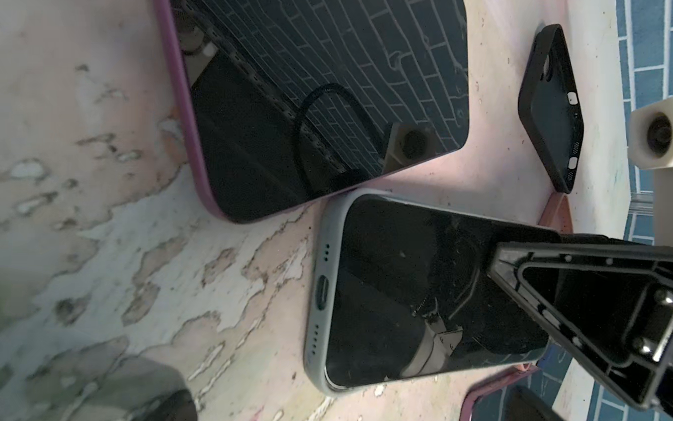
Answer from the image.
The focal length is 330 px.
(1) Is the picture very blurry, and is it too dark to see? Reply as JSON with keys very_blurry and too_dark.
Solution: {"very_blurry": false, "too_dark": false}
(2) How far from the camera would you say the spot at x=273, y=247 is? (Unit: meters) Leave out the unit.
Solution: 0.112
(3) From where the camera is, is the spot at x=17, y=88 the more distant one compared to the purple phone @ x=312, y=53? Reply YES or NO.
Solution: NO.
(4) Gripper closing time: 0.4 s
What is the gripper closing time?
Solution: 0.4 s
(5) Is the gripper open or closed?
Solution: Can't tell clearly from this view
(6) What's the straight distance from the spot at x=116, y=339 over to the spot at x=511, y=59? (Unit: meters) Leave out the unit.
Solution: 0.255
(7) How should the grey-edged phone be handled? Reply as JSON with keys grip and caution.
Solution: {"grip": "hold gently by the side edges", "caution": "avoid pressing on or scratching the glass screen"}
